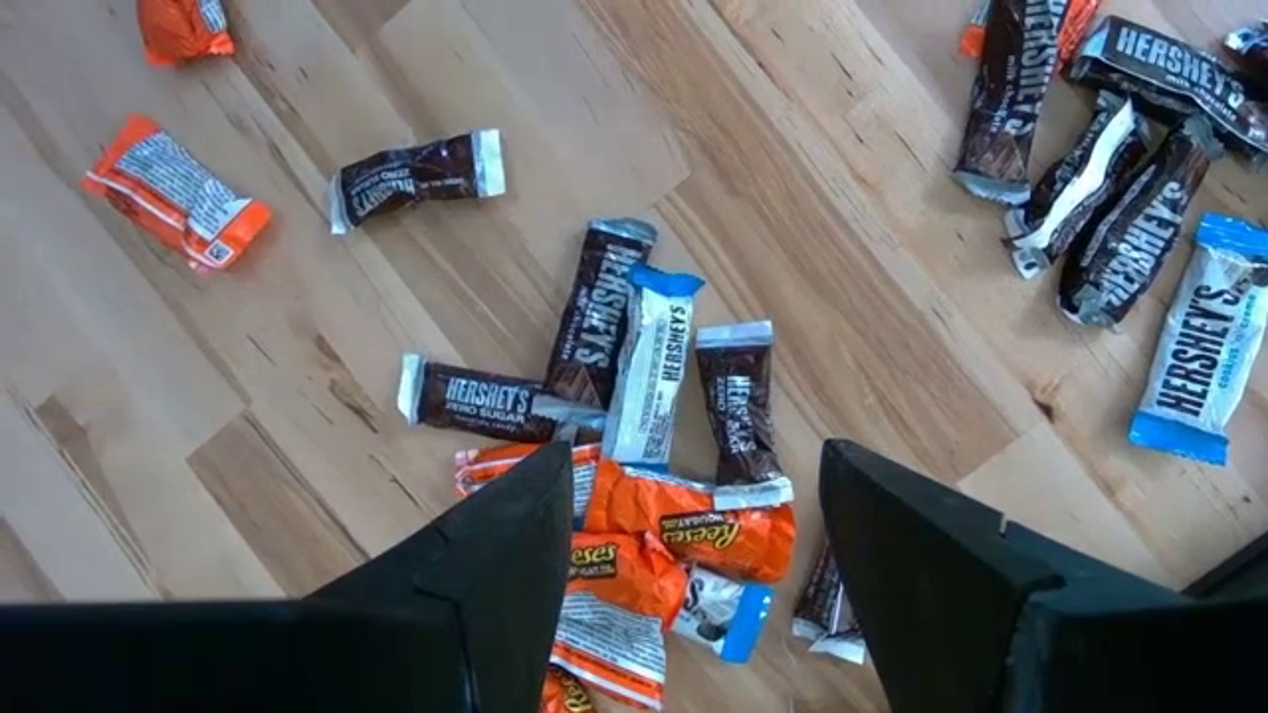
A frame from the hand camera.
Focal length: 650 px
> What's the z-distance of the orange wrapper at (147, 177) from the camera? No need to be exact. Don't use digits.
Twenty-eight centimetres
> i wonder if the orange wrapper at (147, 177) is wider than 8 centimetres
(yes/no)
No
